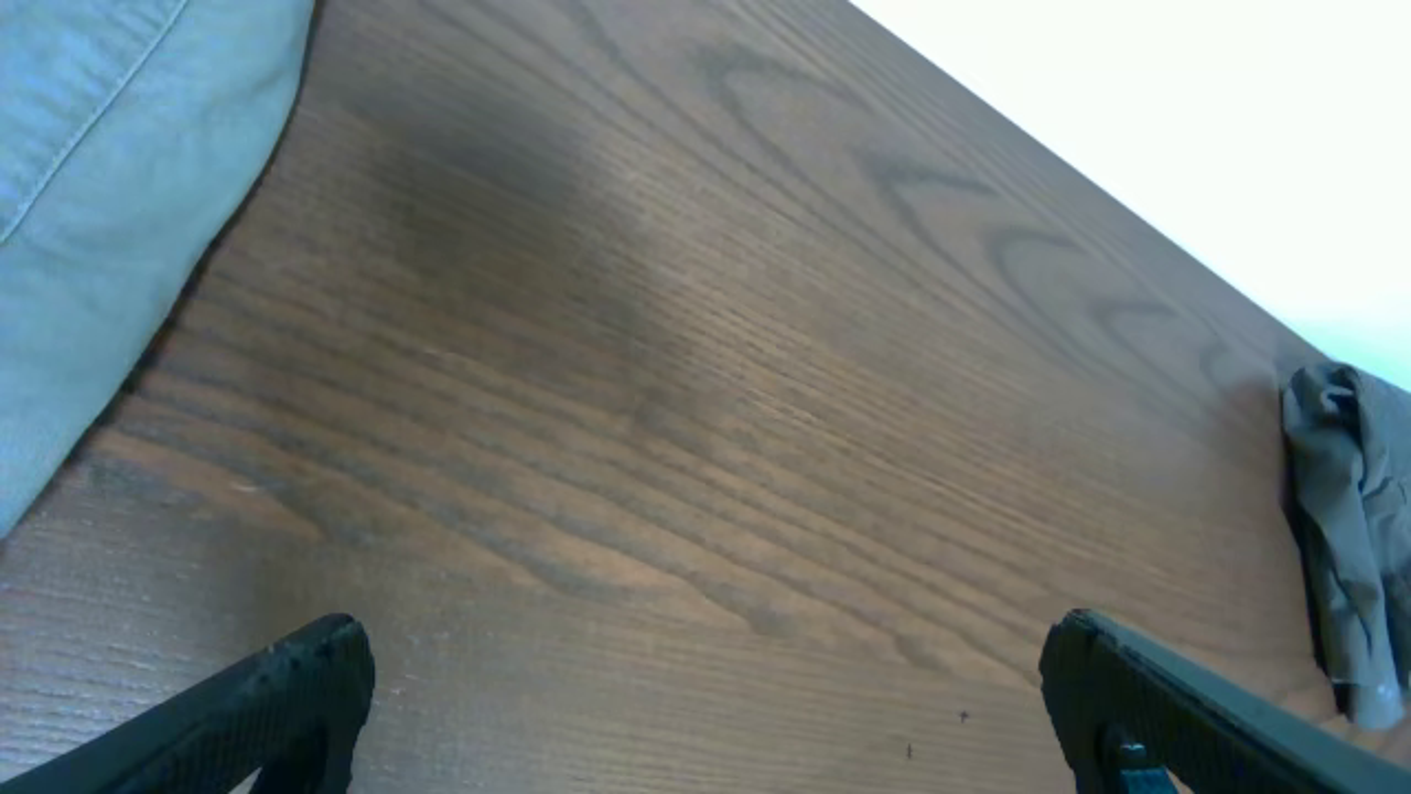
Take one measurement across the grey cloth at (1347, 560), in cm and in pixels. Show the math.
Real size ≈ 25.7 cm
Edges: (1347, 367), (1347, 704)
Size in the image = 704 - 367 = 337 px
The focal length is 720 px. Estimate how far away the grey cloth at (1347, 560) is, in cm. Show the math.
Depth = focal length * real size / size in the image = 720 * 25.7 / 337 = 54.9 cm
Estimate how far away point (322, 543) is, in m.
0.22
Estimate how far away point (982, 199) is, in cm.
44.2
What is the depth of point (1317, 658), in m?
0.55
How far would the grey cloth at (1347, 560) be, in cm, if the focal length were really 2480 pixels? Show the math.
Depth = focal length * real size / size in the image = 2480 * 25.7 / 337 = 189.1 cm
